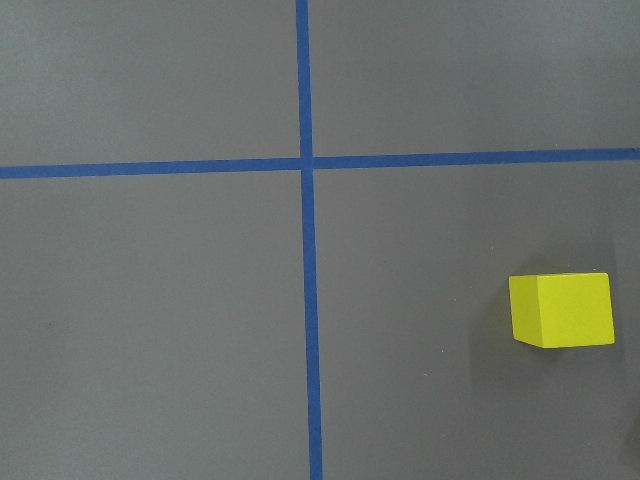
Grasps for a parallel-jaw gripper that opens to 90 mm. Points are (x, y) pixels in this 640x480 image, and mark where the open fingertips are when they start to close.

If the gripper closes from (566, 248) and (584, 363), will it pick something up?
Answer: Yes

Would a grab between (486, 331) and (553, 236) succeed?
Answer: No

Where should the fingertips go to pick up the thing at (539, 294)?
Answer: [[547, 252], [565, 360]]

